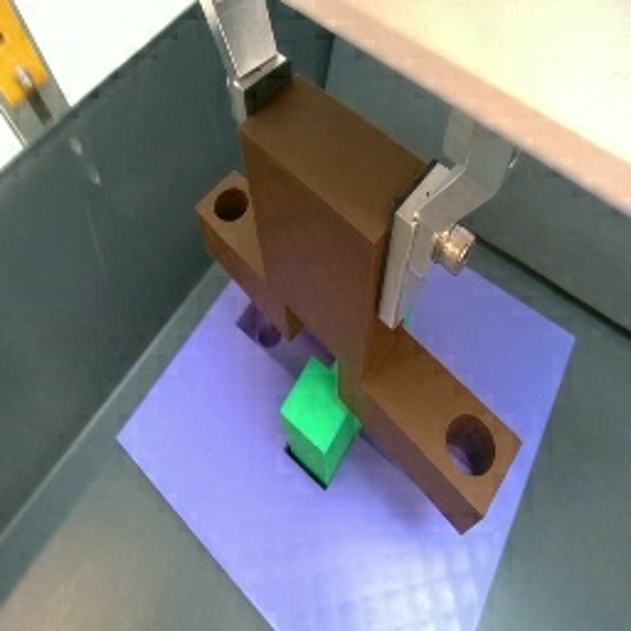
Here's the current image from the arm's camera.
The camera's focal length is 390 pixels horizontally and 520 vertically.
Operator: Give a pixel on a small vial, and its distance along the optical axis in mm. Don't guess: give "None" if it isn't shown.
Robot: None
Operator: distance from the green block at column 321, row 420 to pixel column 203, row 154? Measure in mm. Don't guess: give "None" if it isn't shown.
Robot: approx. 227 millimetres
